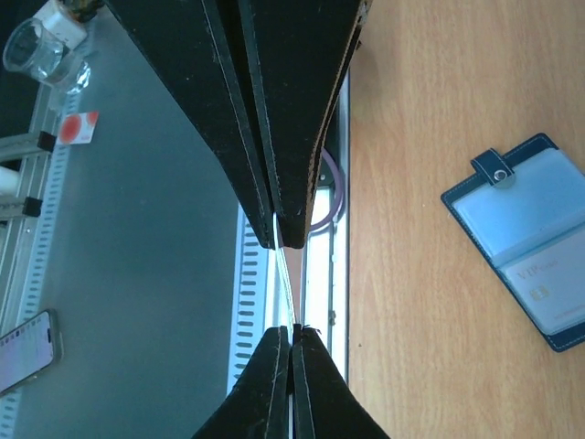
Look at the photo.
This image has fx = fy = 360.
Measured from the camera, the navy-blue bifold card holder at (x=523, y=248) is 11.9 inches away.
The distance from the camera to the pocketed card at (x=539, y=293) is 11.4 inches.
In the depth comparison of point (x=158, y=208) and point (x=548, y=20), the closer one is point (x=548, y=20).
Along the camera's viewing axis, the wooden tabletop at (x=430, y=110) is 14.5 inches out.
The direct distance between the wooden tabletop at (x=430, y=110) and the pocketed card at (x=539, y=293) works out to 7.8 inches.
The difference in camera distance, point (x=430, y=361) minus point (x=258, y=390), is 10.1 inches.
The actual distance between point (x=158, y=208) and the navy-blue bifold card holder at (x=523, y=248) is close to 16.4 inches.
The distance from the camera to point (x=28, y=191) is 24.1 inches.
